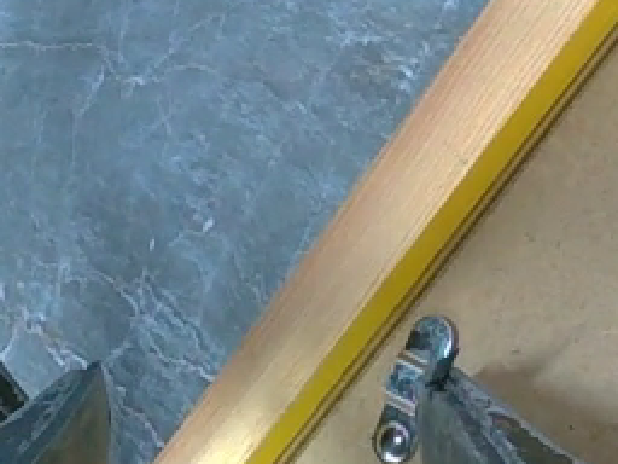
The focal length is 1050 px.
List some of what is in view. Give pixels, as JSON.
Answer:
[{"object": "metal turn clip", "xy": [409, 387]}]

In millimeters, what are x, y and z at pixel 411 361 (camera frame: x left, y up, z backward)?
(-15, -20, -157)

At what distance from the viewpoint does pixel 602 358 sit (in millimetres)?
143

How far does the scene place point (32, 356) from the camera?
233 mm

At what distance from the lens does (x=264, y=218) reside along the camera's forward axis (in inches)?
7.78

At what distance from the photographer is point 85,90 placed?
23.9 centimetres

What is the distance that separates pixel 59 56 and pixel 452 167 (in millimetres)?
128

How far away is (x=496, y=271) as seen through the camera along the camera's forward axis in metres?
0.15

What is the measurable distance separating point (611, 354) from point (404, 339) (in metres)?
0.03

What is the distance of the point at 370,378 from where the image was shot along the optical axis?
16.3 centimetres

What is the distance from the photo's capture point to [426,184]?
0.16m

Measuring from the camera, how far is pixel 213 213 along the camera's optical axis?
20.6cm

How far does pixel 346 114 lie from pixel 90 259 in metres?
0.07

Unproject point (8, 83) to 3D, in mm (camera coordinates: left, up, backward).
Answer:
(75, 37, -259)

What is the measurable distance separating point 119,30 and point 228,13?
34 mm
